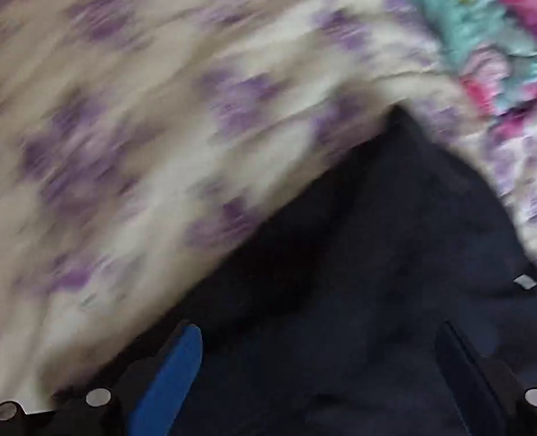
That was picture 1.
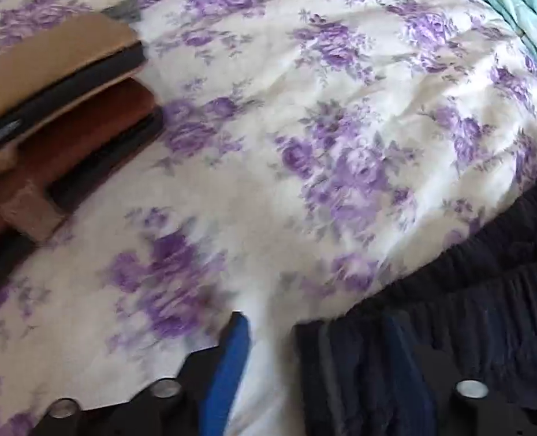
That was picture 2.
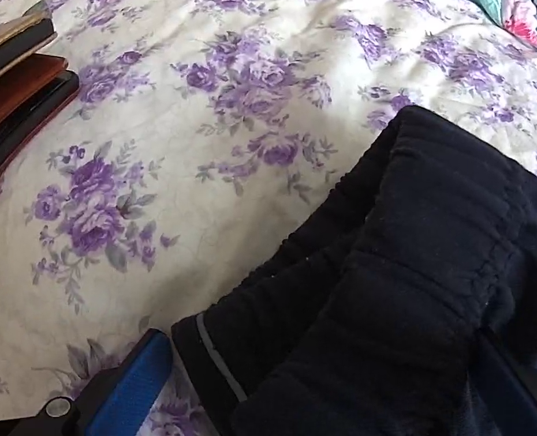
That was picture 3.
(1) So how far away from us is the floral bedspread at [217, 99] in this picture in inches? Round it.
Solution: 6 in
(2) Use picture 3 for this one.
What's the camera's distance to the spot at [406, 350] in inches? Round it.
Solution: 3 in
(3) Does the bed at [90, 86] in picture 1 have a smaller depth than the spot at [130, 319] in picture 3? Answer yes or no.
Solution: no
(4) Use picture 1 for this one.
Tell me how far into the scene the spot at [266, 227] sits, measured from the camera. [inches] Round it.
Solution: 7 in
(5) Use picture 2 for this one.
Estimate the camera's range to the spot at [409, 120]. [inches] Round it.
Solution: 7 in
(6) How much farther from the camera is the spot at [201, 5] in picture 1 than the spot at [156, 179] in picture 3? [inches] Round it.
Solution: 2 in
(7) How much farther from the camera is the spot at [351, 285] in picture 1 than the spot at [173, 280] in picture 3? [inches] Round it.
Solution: 2 in
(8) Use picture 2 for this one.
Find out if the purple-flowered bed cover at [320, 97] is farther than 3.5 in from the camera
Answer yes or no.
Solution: yes
